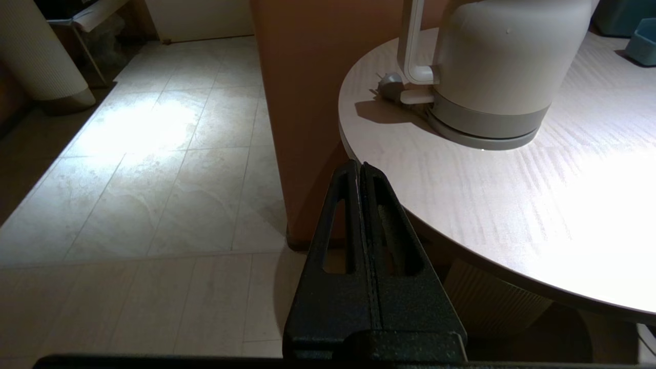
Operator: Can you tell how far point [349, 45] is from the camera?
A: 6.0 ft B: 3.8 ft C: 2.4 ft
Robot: C
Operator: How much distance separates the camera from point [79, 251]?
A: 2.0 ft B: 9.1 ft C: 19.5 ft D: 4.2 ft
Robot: D
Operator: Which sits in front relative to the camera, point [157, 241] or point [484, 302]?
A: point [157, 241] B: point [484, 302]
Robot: B
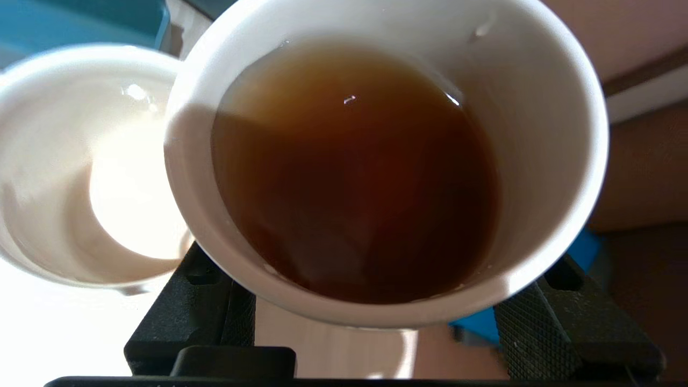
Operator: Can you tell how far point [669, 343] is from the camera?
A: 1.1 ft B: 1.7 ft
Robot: B
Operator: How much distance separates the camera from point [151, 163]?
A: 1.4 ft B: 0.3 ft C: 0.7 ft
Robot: C
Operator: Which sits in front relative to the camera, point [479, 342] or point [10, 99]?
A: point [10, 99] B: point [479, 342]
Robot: A
